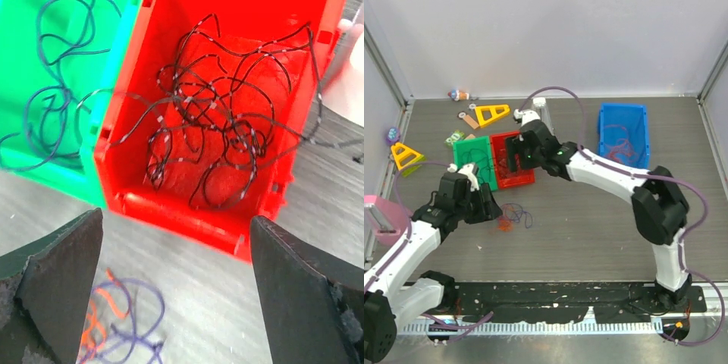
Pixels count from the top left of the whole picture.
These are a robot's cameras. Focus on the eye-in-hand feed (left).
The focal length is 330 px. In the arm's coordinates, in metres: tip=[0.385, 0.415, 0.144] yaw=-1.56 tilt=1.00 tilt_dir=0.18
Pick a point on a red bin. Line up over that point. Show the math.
Red bin: at (184, 212)
Spot straight below the gripper: (207, 218)
Offset right in the picture ≈ -0.016 m
Offset up in the picture ≈ 0.004 m
Picture right, in the arm's axes = (cos(yaw), sin(yaw)) = (cos(-1.56), sin(-1.56)) = (0.011, -1.000)
Picture up, in the arm's axes = (-sin(yaw), cos(yaw)) = (1.000, 0.011)
Move = offset right * picture right + offset up * picture up = -0.016 * (0.011, -1.000) + 0.004 * (1.000, 0.011) = (0.004, 0.016) m
New position = tip + move = (0.385, 0.415) + (0.004, 0.016) = (0.389, 0.431) m
Length of the move = sqrt(0.004^2 + 0.016^2) = 0.016 m
Lined up before moving (within 0.02 m)? 0.016 < 0.02, so yes
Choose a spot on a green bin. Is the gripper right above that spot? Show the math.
Green bin: at (5, 76)
Spot straight below the gripper: (207, 218)
Offset right in the picture ≈ -0.162 m
Offset up in the picture ≈ 0.115 m
Picture right, in the arm's axes = (cos(yaw), sin(yaw)) = (cos(-1.56), sin(-1.56)) = (0.011, -1.000)
Picture up, in the arm's axes = (-sin(yaw), cos(yaw)) = (1.000, 0.011)
Move = offset right * picture right + offset up * picture up = -0.162 * (0.011, -1.000) + 0.115 * (1.000, 0.011) = (0.113, 0.163) m
New position = tip + move = (0.385, 0.415) + (0.113, 0.163) = (0.498, 0.578) m
Length of the move = sqrt(0.113^2 + 0.163^2) = 0.198 m
Lined up (within 0.02 m)? 0.198 >= 0.02, so no
